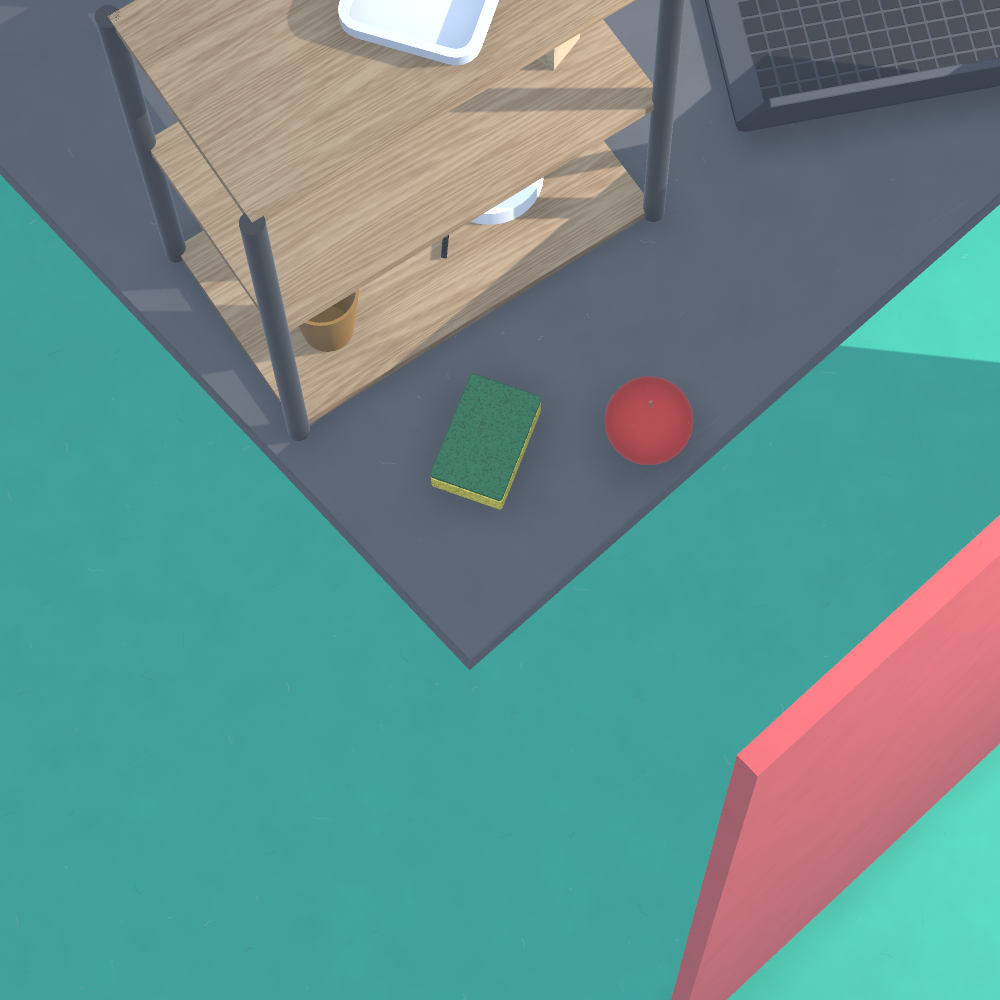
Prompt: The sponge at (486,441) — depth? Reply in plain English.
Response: Estimated at 2.50 meters.

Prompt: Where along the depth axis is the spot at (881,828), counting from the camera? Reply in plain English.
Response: Its depth is about 2.83 meters.

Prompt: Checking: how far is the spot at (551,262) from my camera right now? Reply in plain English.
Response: Somewhere near 2.58 meters.

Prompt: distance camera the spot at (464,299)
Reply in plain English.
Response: That's 2.57 meters.

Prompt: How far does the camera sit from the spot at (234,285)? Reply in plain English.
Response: The spot at (234,285) sits about 2.58 meters away.

